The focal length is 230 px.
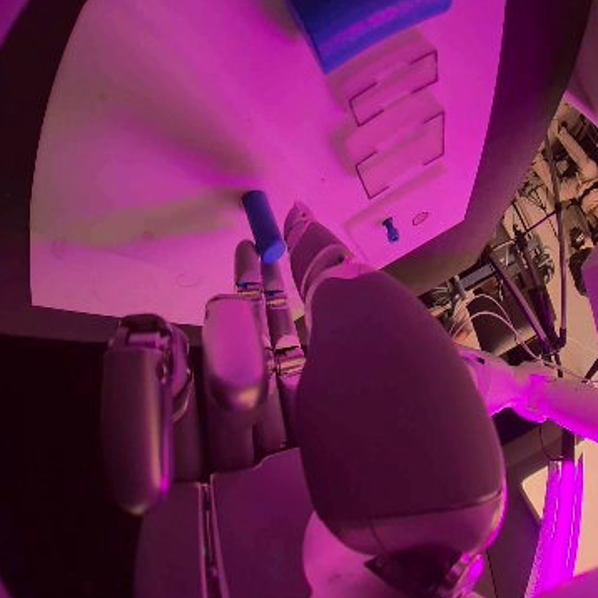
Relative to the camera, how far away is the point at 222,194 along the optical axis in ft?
0.47

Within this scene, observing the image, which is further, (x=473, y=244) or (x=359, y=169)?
(x=473, y=244)

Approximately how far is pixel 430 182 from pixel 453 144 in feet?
0.14

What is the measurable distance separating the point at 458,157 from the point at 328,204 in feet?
0.46

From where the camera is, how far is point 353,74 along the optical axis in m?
0.10

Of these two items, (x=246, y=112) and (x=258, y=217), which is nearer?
(x=246, y=112)

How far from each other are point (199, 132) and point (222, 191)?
0.136 feet

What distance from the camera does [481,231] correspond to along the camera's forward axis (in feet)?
1.19

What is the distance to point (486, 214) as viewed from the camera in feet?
0.99

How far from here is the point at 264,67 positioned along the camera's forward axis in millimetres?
87

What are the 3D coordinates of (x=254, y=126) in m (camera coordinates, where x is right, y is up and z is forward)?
(-0.026, 0.078, 0.112)

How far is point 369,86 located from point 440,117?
0.05 m

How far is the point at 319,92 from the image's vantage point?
10.5 centimetres

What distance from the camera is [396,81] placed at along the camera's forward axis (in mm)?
95

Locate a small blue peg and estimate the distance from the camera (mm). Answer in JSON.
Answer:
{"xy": [263, 222], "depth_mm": 134}

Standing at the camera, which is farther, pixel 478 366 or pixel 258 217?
pixel 478 366

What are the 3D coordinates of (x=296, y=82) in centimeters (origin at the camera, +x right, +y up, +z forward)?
(-0.4, 9.1, 9.8)

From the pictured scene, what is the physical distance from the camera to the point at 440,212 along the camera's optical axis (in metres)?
0.25
